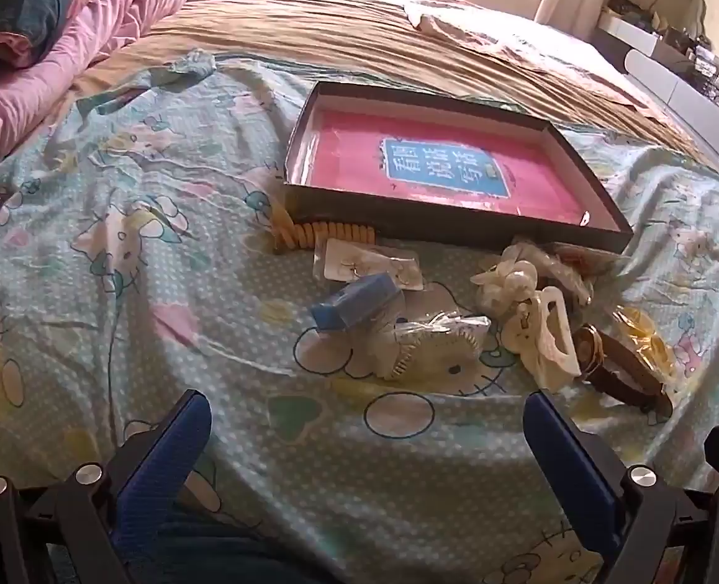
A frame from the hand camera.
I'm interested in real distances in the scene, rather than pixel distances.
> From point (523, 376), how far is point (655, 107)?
47.1 inches.
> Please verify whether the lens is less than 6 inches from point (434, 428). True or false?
False.
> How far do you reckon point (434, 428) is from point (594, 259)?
7.8 inches.
